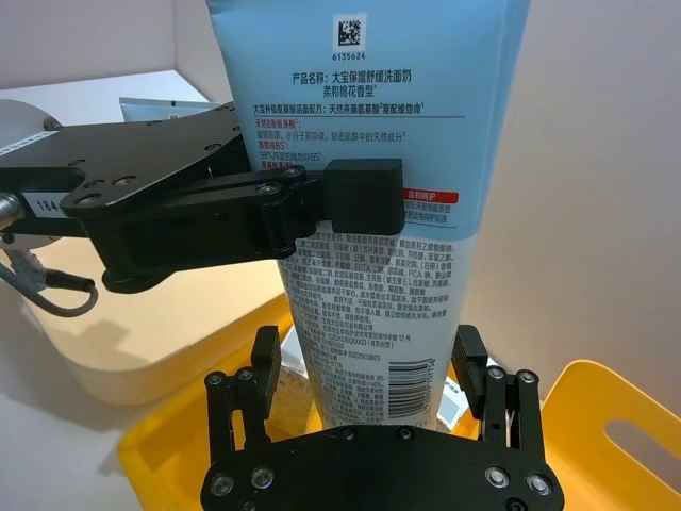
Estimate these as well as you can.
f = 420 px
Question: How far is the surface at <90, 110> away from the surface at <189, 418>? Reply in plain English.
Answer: Going straight from the surface at <90, 110> to the surface at <189, 418> covers 52.1 cm.

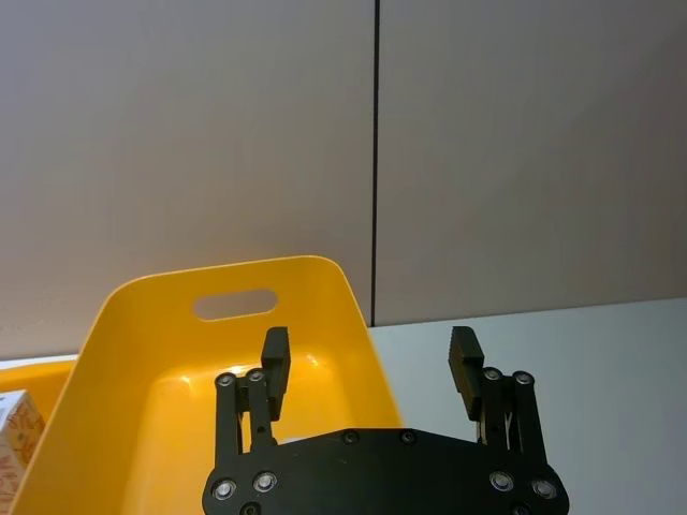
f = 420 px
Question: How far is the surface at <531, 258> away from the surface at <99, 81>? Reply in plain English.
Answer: Going straight from the surface at <531, 258> to the surface at <99, 81> covers 43.7 cm.

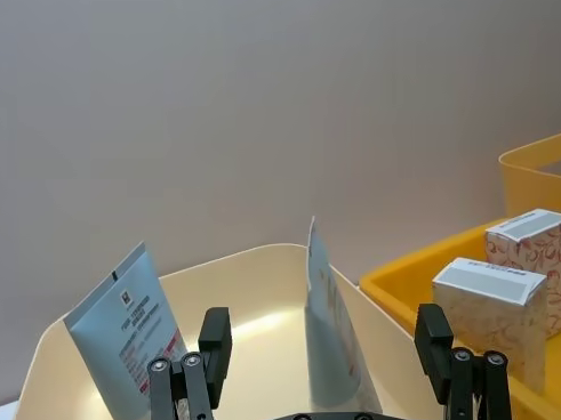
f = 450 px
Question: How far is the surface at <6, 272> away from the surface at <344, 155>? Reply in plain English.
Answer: Going straight from the surface at <6, 272> to the surface at <344, 155> covers 32.6 cm.

